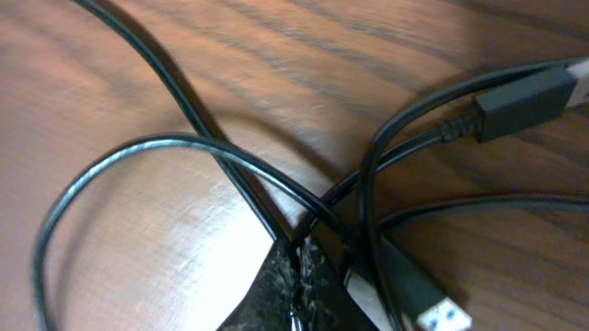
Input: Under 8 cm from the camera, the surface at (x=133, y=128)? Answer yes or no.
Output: No
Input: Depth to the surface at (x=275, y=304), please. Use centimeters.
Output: The surface at (x=275, y=304) sits about 6.1 cm away.
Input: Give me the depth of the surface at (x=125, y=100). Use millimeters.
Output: I'd say 118 mm.
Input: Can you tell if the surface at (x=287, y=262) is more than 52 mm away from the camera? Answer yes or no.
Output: Yes
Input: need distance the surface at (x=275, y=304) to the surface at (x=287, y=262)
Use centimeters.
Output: They're about 1.8 cm apart.
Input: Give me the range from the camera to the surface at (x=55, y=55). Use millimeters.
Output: 126 mm.
